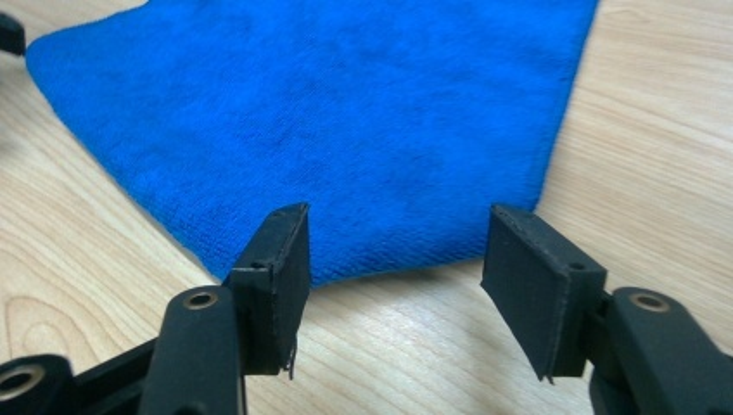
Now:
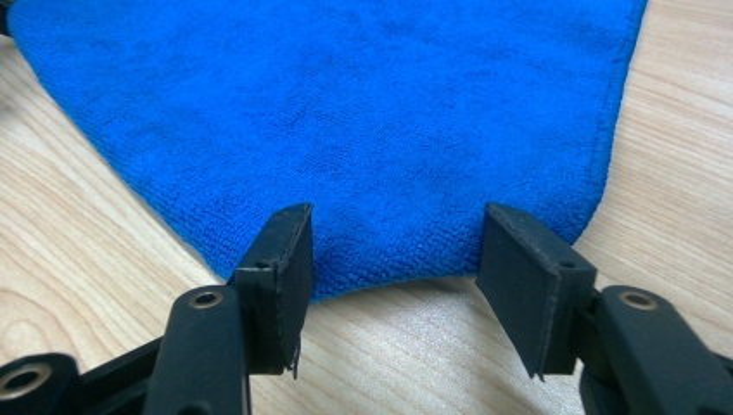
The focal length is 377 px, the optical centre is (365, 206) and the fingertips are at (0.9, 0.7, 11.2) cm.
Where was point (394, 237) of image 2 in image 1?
[362, 237]
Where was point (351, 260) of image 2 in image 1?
[326, 257]
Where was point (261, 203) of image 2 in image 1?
[250, 210]
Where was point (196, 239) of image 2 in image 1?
[193, 244]
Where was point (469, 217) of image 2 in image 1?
[426, 219]
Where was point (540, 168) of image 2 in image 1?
[489, 176]
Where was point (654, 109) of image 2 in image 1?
[595, 121]
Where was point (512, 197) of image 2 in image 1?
[463, 202]
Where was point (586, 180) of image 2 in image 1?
[526, 184]
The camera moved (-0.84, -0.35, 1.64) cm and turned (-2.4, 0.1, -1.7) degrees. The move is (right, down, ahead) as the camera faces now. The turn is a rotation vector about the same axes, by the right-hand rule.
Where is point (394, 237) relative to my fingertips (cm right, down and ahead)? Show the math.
Same point in image 1: (362, 237)
Lens distortion: small
Corrected for the turn = (362, 237) rotated by (2.4, -0.1, 1.7) degrees = (361, 221)
Parallax in x = 361 - 394 = -33 px
Pixels from centre = 361 - 365 = -4 px
Depth = (focal length * move right - pixels from centre * move ahead) / parallax = (377 * (-0.84) - (-4) * 1.64) / (-33) = (-316.68 - (-6.56)) / (-33) = -310.12 / (-33) = 9.4 cm
Right of the camera = (x - centre x) * depth / focal length = (394 - 365) * 9.4 / 377 = 0.7 cm
Down from the camera = (y - centre y) * depth / focal length = (237 - 206) * 9.4 / 377 = 0.8 cm
Offset = (right, down, depth) - fingertips = (0.7, 0.8, 9.4) - (0.9, 0.7, 11.2) = (-0.2, 0.1, -1.8) cm
Is that point where the fingertips would close? yes
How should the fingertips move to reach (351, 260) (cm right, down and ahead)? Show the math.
Same point in image 1: (326, 257)
Lens distortion: small
Corrected for the turn = (326, 257) rotated by (2.4, -0.1, 1.7) degrees = (324, 240)
Parallax in x = 324 - 351 = -27 px
Pixels from centre = 324 - 365 = -41 px
Depth = (focal length * move right - pixels from centre * move ahead) / parallax = (377 * (-0.84) - (-41) * 1.64) / (-27) = (-316.68 - (-67.24)) / (-27) = -249.44 / (-27) = 9.2 cm
Right of the camera = (x - centre x) * depth / focal length = (351 - 365) * 9.2 / 377 = -0.3 cm
Down from the camera = (y - centre y) * depth / focal length = (260 - 206) * 9.2 / 377 = 1.3 cm
Offset = (right, down, depth) - fingertips = (-0.3, 1.3, 9.2) - (0.9, 0.7, 11.2) = (-1.2, 0.6, -2.0) cm
Is that point where the fingertips would close? yes
